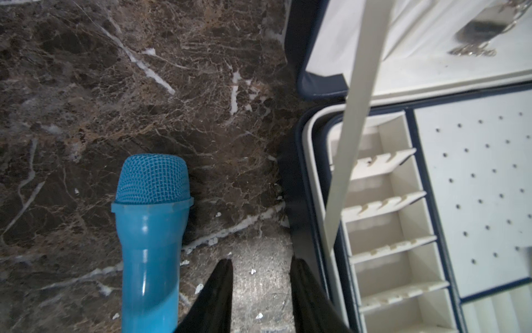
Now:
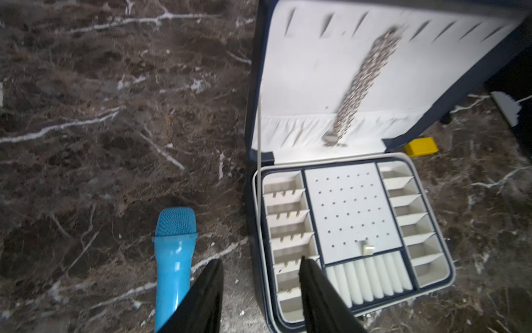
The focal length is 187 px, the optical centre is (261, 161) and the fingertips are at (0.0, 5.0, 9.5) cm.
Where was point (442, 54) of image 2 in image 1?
out of view
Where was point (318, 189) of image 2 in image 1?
[442, 149]
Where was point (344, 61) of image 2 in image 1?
out of view
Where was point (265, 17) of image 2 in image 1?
out of view
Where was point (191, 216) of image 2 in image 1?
[176, 172]
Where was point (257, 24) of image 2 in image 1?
out of view
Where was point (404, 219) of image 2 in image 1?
out of view
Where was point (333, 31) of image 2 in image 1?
out of view
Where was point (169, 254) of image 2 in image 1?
[136, 234]
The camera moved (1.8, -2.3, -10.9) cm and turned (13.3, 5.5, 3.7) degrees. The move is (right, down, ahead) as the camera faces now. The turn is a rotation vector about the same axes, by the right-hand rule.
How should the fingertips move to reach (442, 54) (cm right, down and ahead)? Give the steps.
In image 1: out of view, so can't triangulate
Depth by eye ≈ 17.5 cm
Right of the camera ≈ 17.1 cm
Down from the camera ≈ -9.4 cm
From the fingertips = (right, down, depth) - fingertips = (17.1, -9.4, 17.5) - (0.0, 5.0, 9.5) = (17.1, -14.4, 8.0) cm
Would the fingertips close on that exact spot? no
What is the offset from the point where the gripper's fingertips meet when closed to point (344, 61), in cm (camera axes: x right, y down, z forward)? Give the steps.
In image 1: out of view, so can't triangulate
Depth by eye ≈ 15.6 cm
Right of the camera ≈ 7.0 cm
Down from the camera ≈ -7.8 cm
From the fingertips = (right, down, depth) - fingertips = (7.0, -7.8, 15.6) - (0.0, 5.0, 9.5) = (7.0, -12.8, 6.1) cm
Would the fingertips close on that exact spot? no
